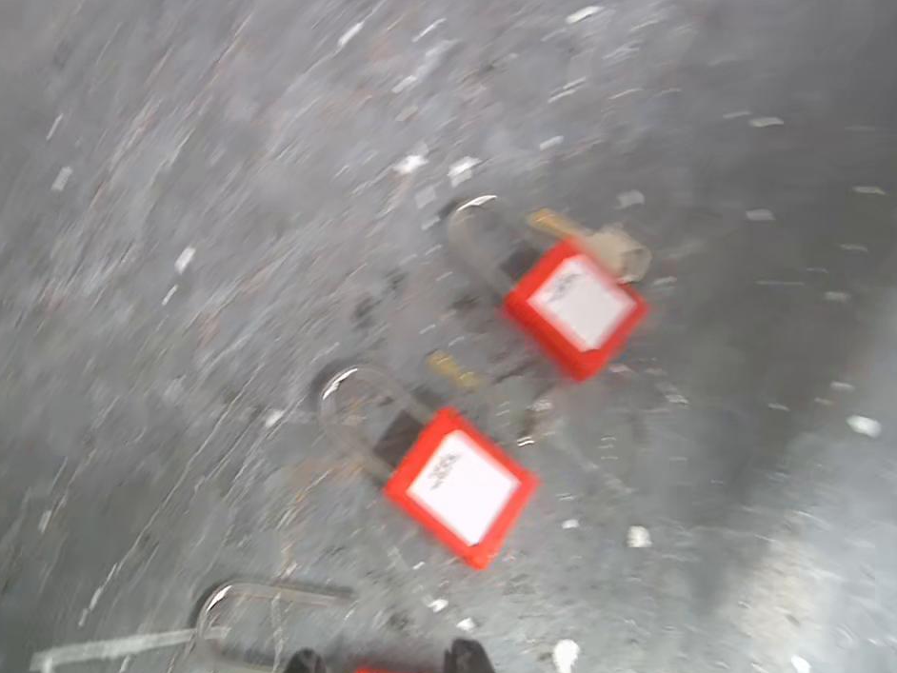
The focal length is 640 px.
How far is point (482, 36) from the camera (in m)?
0.328
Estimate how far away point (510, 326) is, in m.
0.280
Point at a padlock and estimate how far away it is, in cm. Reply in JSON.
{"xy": [460, 485], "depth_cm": 23.8}
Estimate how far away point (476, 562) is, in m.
0.231
